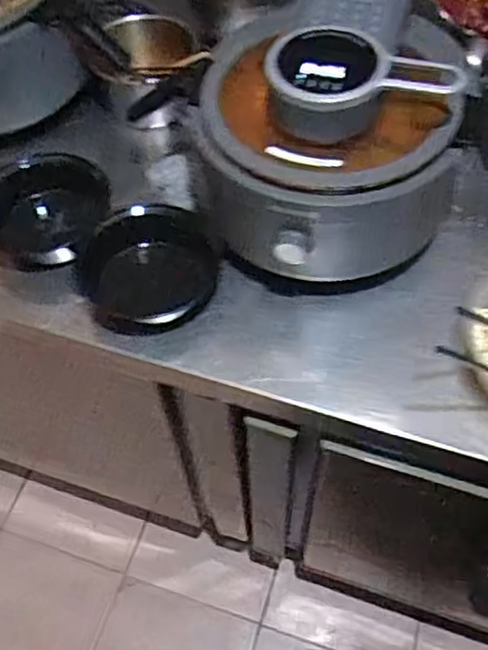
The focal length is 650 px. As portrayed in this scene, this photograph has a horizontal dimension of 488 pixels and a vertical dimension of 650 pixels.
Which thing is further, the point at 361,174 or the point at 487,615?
the point at 487,615

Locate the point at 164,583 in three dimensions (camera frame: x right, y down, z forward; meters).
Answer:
(-0.172, 0.561, 1.408)

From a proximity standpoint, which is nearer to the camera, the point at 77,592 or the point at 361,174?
the point at 361,174

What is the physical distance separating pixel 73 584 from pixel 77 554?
2.55 inches

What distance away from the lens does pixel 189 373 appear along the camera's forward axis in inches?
28.87

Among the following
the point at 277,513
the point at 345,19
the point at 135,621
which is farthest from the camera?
the point at 135,621

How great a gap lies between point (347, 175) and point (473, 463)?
32.5cm

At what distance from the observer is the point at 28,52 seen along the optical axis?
33.35 inches

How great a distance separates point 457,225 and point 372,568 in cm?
70.2

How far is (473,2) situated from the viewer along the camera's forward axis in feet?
3.20

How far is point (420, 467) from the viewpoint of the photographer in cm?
72.3

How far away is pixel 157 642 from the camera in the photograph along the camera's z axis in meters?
1.34

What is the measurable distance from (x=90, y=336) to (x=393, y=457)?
376 millimetres

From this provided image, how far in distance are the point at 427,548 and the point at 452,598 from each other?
10.9 cm

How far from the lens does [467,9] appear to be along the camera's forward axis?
0.98m

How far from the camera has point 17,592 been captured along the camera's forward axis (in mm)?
1381

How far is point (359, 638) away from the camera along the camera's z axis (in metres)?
1.34

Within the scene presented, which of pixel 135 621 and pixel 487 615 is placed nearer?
pixel 487 615

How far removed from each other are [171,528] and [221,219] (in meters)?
0.95

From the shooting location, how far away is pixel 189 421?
1.09 metres

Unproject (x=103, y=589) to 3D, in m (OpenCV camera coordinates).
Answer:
(-0.300, 0.563, 1.382)

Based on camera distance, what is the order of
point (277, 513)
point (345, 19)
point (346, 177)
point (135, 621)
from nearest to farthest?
1. point (346, 177)
2. point (345, 19)
3. point (277, 513)
4. point (135, 621)

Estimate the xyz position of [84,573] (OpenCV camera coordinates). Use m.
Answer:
(-0.345, 0.537, 1.401)
